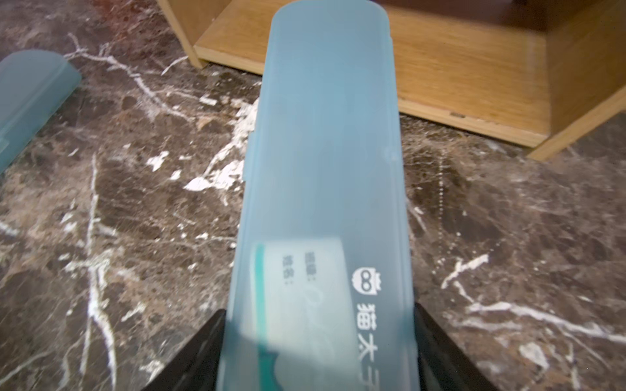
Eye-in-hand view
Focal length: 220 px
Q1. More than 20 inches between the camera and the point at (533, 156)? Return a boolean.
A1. False

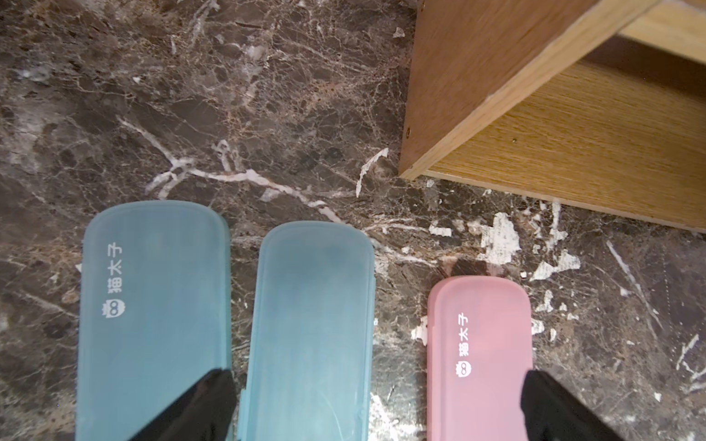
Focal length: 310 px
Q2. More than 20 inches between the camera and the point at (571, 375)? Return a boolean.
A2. False

